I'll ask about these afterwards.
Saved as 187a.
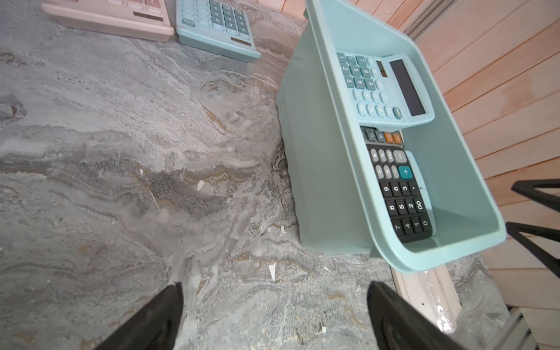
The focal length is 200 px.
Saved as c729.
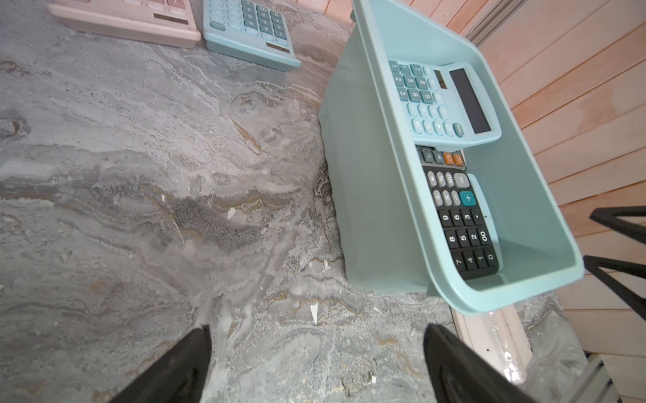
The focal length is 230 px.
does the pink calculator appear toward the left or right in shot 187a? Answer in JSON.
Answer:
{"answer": "left"}
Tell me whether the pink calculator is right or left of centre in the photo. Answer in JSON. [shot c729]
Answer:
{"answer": "left"}
